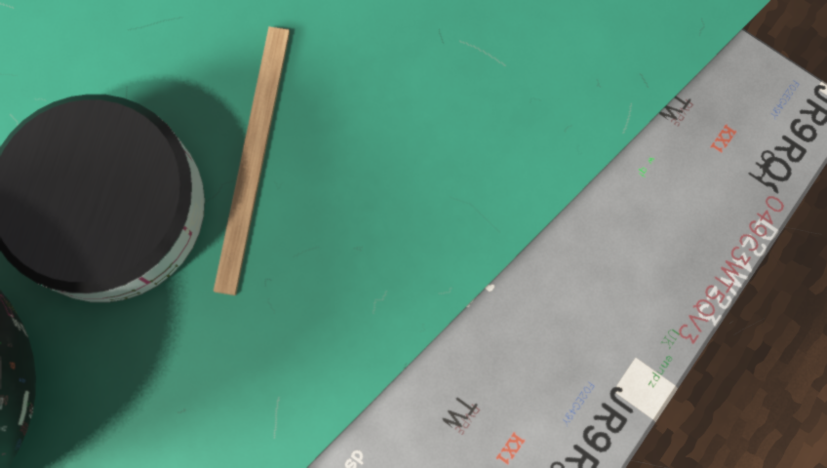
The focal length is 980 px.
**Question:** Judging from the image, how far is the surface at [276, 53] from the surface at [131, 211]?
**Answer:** Approximately 4.0 inches

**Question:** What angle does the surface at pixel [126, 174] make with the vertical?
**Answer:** Approximately 90°

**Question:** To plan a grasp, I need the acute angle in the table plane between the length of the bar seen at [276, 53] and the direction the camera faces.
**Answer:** Approximately 5°

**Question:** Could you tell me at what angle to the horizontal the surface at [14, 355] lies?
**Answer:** Approximately 87°

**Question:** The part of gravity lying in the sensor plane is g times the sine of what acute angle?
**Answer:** Approximately 12°

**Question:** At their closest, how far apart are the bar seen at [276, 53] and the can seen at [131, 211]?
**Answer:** Approximately 0.4 inches

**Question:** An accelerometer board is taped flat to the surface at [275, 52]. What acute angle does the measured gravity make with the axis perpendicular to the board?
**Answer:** Approximately 0°

